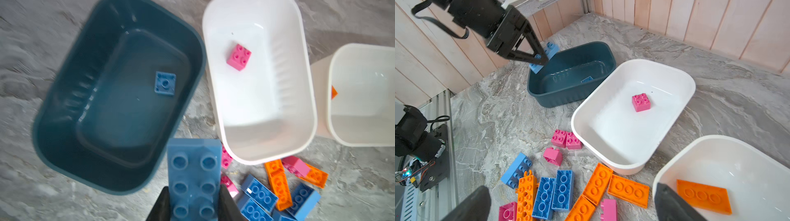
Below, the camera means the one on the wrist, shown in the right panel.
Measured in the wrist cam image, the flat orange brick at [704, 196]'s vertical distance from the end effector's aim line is 15.1 cm down.
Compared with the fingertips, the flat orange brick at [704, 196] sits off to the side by 20.4 cm right.
